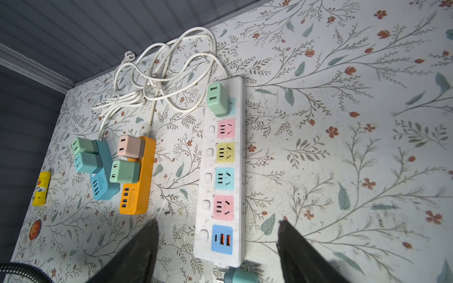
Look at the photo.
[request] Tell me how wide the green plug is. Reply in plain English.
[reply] Maybe 40 mm.
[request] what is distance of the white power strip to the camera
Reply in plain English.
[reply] 272 mm from the camera.
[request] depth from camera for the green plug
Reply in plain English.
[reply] 261 mm or so.
